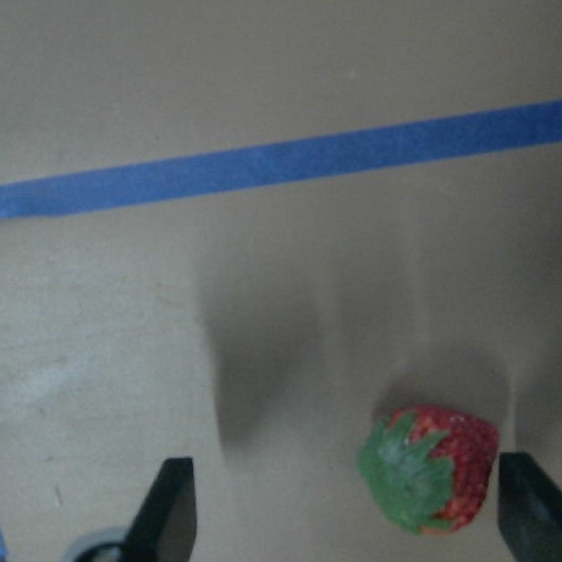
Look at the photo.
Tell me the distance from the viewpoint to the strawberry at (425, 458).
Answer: 13.4 cm, roughly.
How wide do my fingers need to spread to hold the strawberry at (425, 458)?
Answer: Around 3.2 cm across.
